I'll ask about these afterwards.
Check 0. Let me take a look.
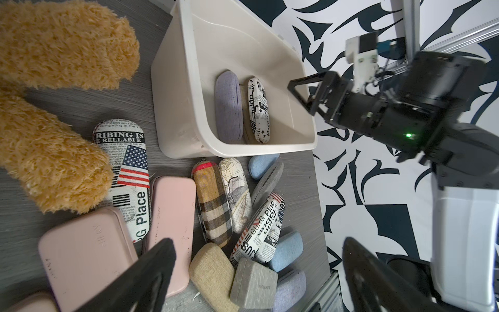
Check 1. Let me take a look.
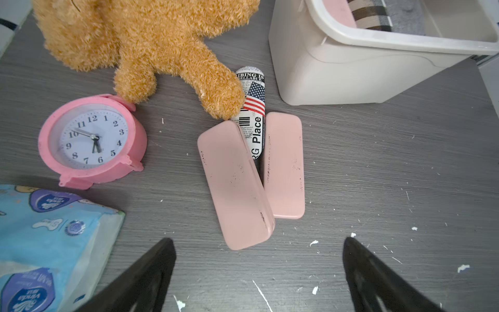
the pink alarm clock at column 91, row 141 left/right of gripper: Left.
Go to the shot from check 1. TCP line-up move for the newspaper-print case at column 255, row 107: Right: 2 millimeters, then up: 16 millimeters.
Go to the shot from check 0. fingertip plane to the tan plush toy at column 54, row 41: 106 millimeters.
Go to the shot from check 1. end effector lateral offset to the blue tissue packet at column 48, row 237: Left: 197 millimeters.
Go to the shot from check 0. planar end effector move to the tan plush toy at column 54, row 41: Left: 167 millimeters, then up: 99 millimeters.
